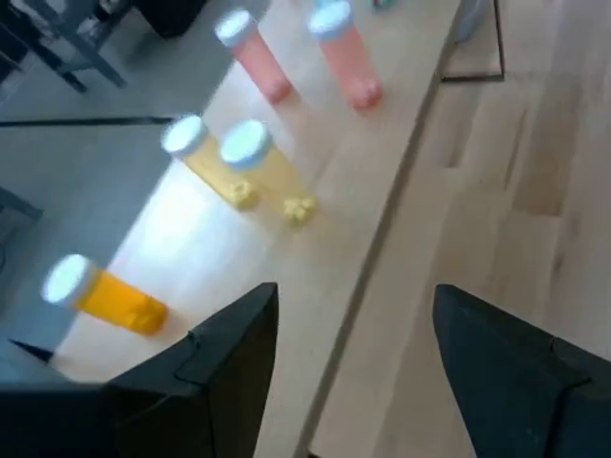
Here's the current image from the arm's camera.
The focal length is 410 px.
Taking the orange bottle at (82, 286) as reference, the white cap at (248, 139) appears on the right side in the photo.
If the robot picked up the orange bottle at (82, 286), it would carry it to the pink bottle at (332, 29) by moving it to the right in the frame.
For the orange bottle at (82, 286) versus the pink bottle at (332, 29) in the camera frame, the vertical direction is down.
